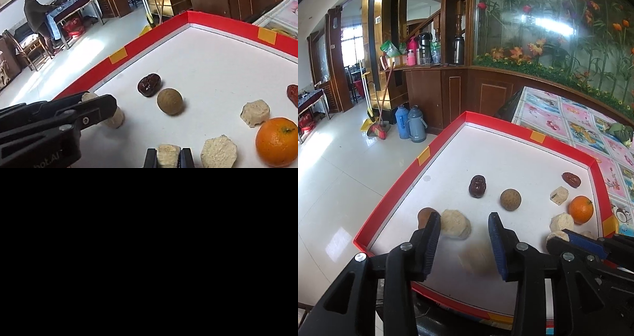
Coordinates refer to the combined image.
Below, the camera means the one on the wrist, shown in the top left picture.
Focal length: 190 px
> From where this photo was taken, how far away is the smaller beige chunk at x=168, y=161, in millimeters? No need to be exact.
It's about 112 mm away.
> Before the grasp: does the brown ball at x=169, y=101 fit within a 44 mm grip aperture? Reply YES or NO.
YES
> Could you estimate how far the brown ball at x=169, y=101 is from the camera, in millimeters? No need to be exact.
Around 166 mm.
